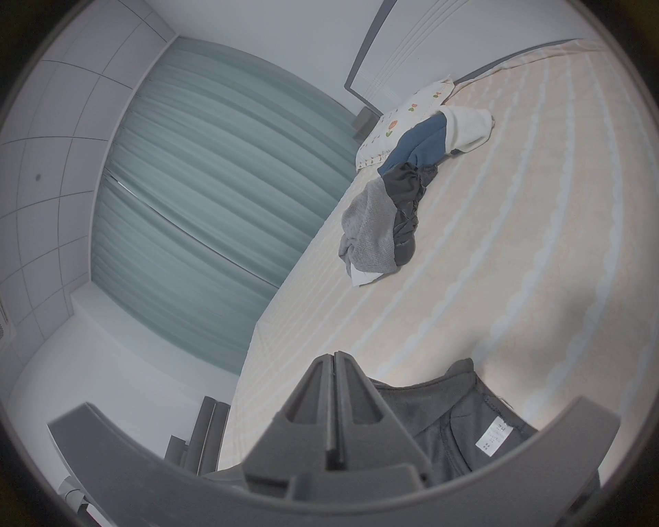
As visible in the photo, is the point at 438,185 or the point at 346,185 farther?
the point at 346,185

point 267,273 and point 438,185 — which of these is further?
point 267,273

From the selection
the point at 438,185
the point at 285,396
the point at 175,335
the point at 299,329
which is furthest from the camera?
the point at 175,335

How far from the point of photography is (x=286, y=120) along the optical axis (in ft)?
3.87

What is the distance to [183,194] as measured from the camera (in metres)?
1.26

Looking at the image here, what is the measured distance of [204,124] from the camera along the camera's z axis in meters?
1.07

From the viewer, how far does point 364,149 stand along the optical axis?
904 mm

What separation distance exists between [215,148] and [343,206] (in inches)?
48.23

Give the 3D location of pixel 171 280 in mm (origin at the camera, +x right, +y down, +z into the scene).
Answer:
(-1701, 178, 1519)

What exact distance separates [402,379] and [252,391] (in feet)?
2.37

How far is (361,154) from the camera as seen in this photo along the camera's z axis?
0.96 metres

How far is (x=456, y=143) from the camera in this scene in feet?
0.90

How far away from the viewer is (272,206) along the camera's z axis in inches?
56.29

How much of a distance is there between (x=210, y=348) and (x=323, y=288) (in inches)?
87.69

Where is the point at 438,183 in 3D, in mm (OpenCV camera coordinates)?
(241, -179, 335)

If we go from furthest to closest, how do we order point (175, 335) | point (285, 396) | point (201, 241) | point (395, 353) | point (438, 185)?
point (175, 335) > point (201, 241) > point (285, 396) > point (438, 185) > point (395, 353)

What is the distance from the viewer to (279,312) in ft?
3.13

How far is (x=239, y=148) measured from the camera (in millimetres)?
1210

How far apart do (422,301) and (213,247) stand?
1.75 m

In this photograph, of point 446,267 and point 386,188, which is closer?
point 446,267

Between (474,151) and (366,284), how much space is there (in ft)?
1.22

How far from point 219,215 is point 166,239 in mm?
670

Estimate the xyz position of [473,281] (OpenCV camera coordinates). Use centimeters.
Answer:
(17.6, 2.1, 18.0)
